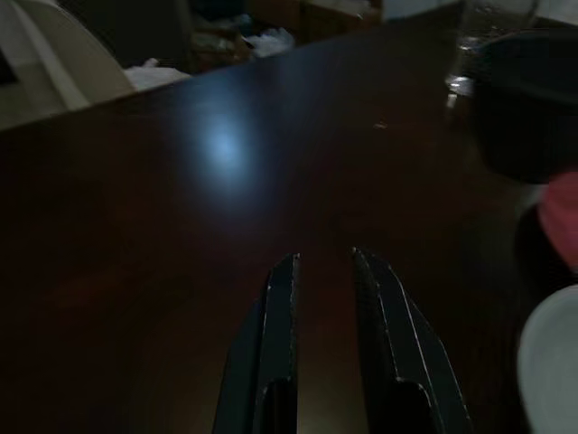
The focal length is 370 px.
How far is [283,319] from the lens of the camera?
78 mm

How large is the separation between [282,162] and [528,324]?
0.777 ft

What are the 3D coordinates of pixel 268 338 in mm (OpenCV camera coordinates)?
(-4, 24, 73)

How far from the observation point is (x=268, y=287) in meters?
0.088

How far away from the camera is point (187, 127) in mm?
395

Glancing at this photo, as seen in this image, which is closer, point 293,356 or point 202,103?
point 293,356

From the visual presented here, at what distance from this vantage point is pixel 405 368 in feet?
0.220

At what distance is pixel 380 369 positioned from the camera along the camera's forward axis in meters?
0.072

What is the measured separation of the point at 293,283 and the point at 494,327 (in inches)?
7.97

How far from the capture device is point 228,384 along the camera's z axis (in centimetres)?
6.8

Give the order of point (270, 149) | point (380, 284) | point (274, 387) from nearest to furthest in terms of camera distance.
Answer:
point (274, 387) → point (380, 284) → point (270, 149)

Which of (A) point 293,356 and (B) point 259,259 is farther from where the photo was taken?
(B) point 259,259

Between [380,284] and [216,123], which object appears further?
[216,123]

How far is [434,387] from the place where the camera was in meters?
0.064

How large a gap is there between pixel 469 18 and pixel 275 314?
0.500m

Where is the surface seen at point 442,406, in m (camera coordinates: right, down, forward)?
(0.025, 0.032, 0.062)

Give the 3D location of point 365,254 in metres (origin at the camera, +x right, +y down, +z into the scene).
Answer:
(0.020, 0.010, 0.099)

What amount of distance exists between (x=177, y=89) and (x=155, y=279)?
0.964 feet

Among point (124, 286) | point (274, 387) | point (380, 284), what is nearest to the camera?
point (274, 387)

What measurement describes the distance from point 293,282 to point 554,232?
10.93 inches

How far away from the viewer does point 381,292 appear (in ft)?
0.276

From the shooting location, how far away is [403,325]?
2.98 inches

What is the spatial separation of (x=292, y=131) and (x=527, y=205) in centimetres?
23.3
